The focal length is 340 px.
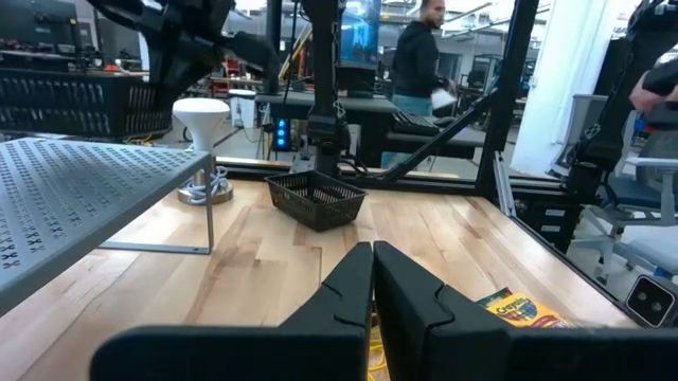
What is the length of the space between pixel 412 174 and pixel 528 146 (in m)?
3.38

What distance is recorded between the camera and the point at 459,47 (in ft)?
12.70

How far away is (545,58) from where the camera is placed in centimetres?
338.7

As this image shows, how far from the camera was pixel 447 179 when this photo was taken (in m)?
0.83

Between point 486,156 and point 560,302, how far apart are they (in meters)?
0.41

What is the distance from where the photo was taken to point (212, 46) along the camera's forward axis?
0.34 metres

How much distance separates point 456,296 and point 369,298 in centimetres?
1.8

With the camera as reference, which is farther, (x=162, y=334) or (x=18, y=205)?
(x=18, y=205)

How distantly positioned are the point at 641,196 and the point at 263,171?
109.71 inches

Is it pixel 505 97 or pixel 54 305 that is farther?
pixel 505 97

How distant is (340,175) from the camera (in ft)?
2.58

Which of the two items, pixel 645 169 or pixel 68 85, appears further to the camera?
pixel 645 169

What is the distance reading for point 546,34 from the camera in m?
3.35

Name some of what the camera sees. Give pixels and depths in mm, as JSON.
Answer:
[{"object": "table", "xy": [424, 233], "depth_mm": 577}]

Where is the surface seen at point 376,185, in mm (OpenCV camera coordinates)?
(78, -19, 778)

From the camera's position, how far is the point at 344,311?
63 mm

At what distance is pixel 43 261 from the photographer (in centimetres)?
18.1

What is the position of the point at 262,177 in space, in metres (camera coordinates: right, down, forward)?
(-0.178, -0.038, 0.766)
